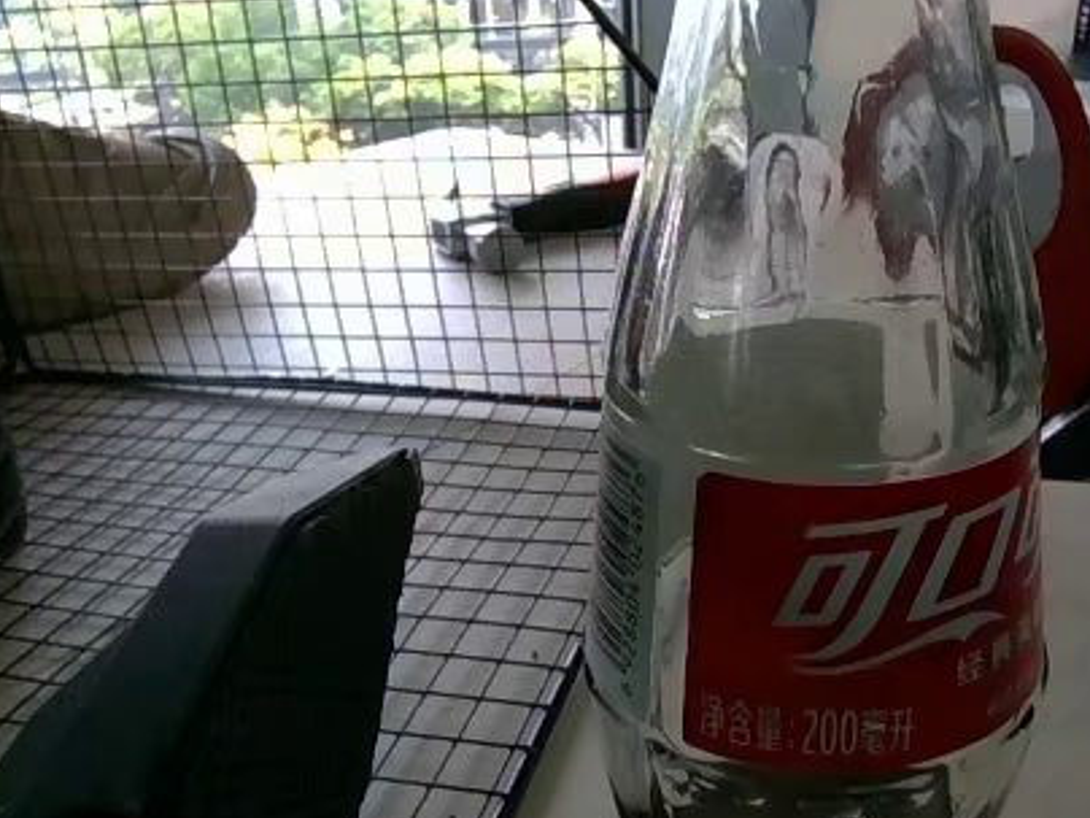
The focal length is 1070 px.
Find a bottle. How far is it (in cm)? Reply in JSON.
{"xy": [816, 462], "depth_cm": 10.7}
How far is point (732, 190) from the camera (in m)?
0.110
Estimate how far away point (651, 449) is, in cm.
11.6
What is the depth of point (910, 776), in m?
0.116
